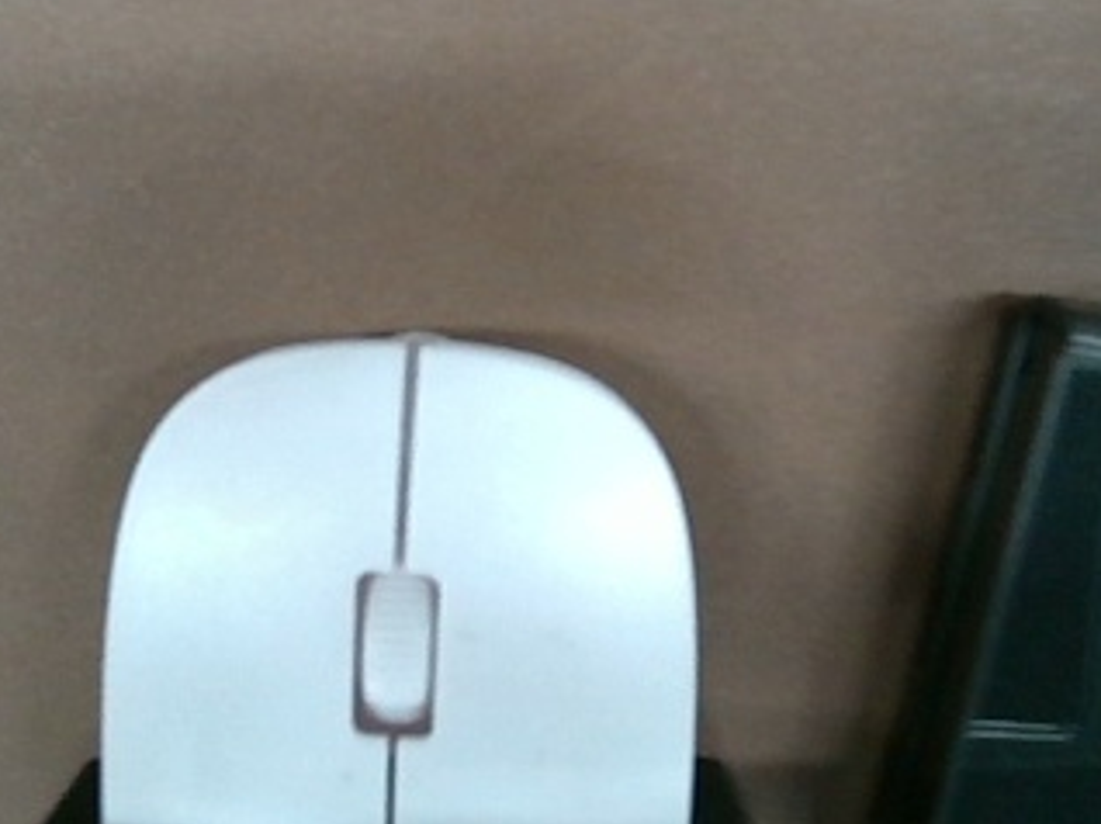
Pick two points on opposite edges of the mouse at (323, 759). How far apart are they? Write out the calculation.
Physical span ≈ 5.7 cm
Endpoints: (102, 759), (690, 759)
Span in the image = 690 - 102 = 588 px
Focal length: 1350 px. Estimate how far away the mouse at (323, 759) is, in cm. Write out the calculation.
Depth = focal length × physical span / span in the image = 1350 × 5.7 / 588 = 13.1 cm
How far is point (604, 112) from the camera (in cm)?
12.8
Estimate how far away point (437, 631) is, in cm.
12.8
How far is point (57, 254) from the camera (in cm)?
13.4
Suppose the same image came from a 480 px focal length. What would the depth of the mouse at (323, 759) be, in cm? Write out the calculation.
Depth = focal length × physical span / span in the image = 480 × 5.7 / 588 = 4.7 cm
